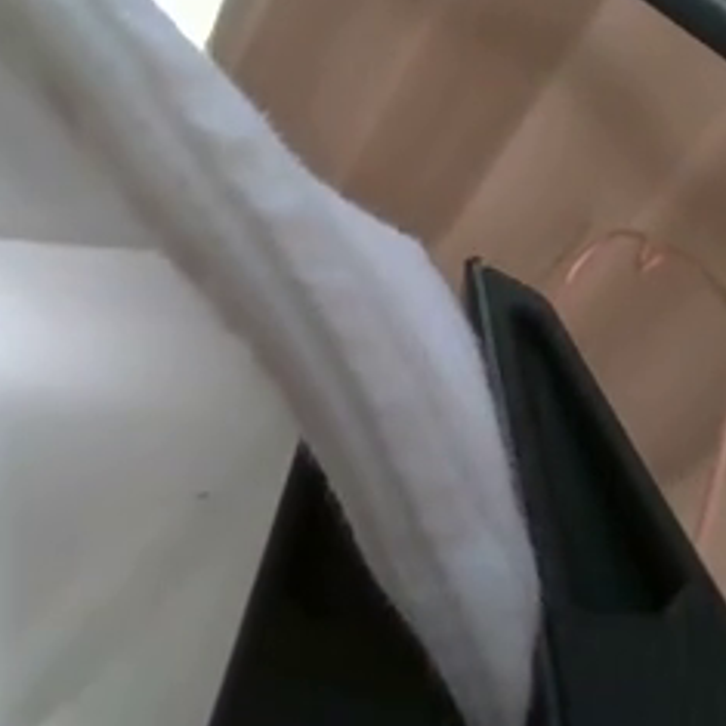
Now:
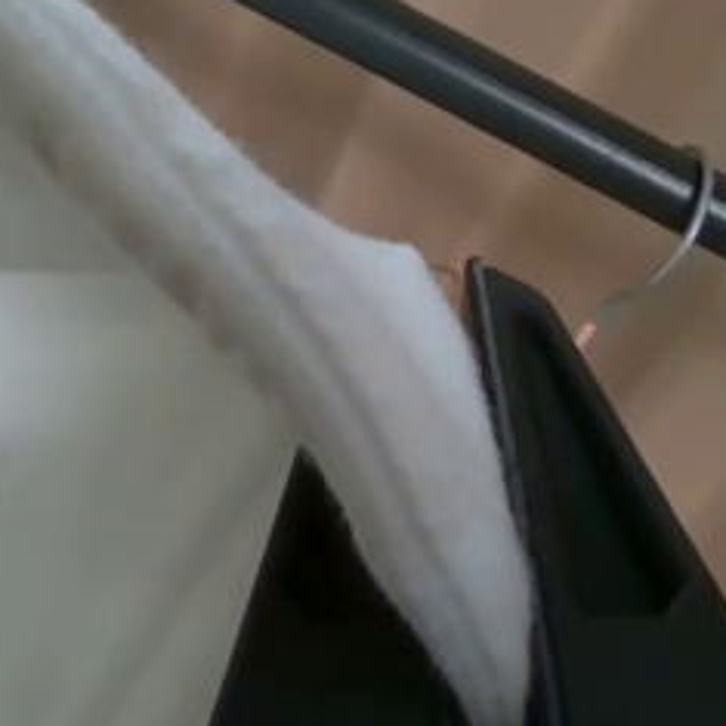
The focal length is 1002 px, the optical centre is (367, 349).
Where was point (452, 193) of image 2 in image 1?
[641, 152]
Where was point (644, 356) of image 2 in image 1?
out of view
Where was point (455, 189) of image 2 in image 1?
[645, 150]
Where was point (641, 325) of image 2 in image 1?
out of view
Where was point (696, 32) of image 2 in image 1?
out of view
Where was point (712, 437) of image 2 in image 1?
out of view
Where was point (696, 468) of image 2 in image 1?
out of view
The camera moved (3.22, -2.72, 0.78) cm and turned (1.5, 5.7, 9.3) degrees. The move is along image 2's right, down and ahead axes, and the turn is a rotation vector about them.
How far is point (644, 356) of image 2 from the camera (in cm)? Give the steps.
Same point in image 1: out of view, so can't triangulate
Depth by eye ≈ 61.1 cm
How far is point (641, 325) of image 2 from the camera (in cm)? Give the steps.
Same point in image 1: out of view, so can't triangulate
Depth by eye ≈ 60.1 cm
